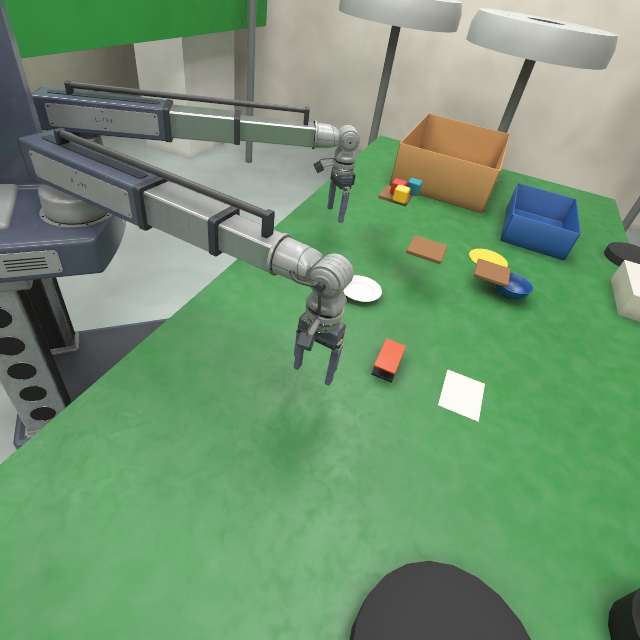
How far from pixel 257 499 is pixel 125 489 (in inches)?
8.62

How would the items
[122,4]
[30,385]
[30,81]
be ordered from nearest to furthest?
[30,385] < [122,4] < [30,81]

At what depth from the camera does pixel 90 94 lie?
109.8 centimetres

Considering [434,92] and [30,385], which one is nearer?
[30,385]

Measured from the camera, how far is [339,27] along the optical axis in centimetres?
376.7

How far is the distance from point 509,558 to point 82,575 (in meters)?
0.662

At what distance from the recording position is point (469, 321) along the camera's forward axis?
1164 mm

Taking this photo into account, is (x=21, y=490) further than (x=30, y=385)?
No

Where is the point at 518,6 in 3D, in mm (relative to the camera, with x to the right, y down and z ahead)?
(1511, -2387, 3214)

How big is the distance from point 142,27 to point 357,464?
274.8cm

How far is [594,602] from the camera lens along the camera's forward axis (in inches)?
26.25

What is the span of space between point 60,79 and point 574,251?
414.2 cm

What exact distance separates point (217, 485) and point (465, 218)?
4.490 feet

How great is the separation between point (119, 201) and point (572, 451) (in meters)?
1.039

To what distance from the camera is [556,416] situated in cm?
94.7

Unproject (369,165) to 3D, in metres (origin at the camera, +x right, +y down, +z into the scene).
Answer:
(0.227, -0.708, 1.936)

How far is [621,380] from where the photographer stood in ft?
3.496

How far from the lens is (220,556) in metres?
0.646

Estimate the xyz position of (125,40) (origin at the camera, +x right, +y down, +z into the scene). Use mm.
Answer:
(-1077, -1547, 2337)

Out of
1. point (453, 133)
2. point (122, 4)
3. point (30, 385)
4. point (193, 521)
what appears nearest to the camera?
point (193, 521)

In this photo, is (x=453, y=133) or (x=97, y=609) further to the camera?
(x=453, y=133)

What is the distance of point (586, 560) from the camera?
715mm

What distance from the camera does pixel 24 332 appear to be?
1.062 meters
